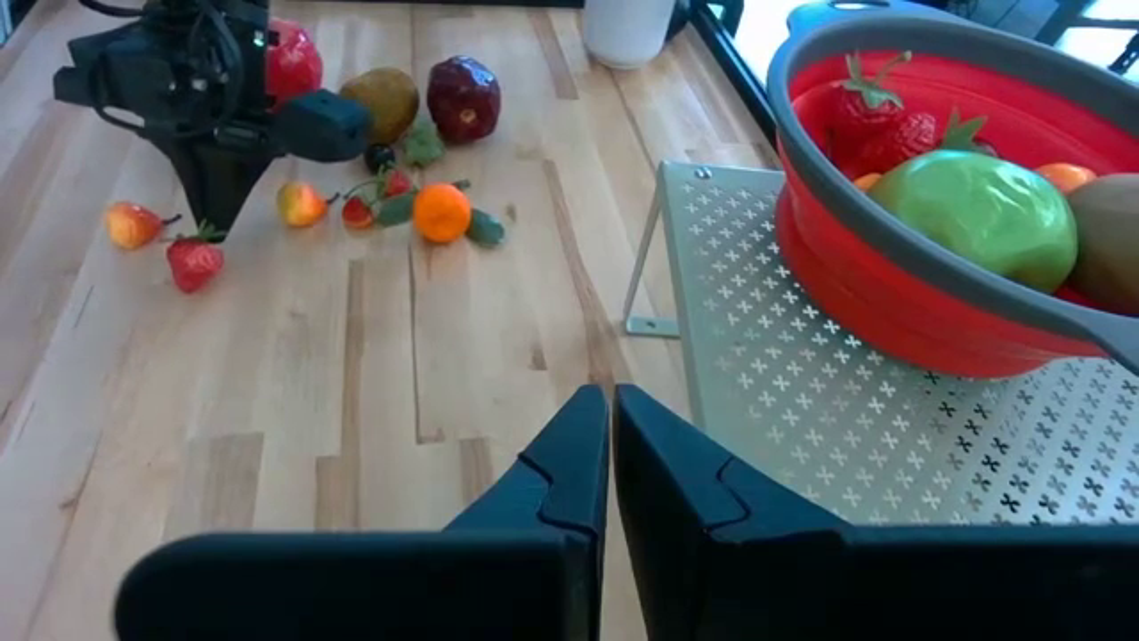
Input: Which is more compact in actual size, the dark red fruit @ (465, 91) or the orange fruit @ (440, 210)?
A. the orange fruit
B. the dark red fruit
Output: A
Input: The dark red fruit @ (465, 91) is the goal: which vertical direction on screen gets the orange fruit @ (440, 210) there?
A. down
B. up
Output: B
Input: Which way across the photo must the red colander be dragged so that it reaches the orange fruit @ (440, 210)? Select right or left.
A. left
B. right
Output: A
Input: Which side of the image would the dark red fruit @ (465, 91) move toward on its way to the red colander, the left or the right?
A. right
B. left
Output: A
Input: Is the dark red fruit @ (465, 91) at a smaller or larger distance from the camera than the red colander? Select closer or farther.
A. farther
B. closer
Output: A
Input: For reaching the red colander, does the dark red fruit @ (465, 91) go up or down in the picture?
A. down
B. up
Output: A
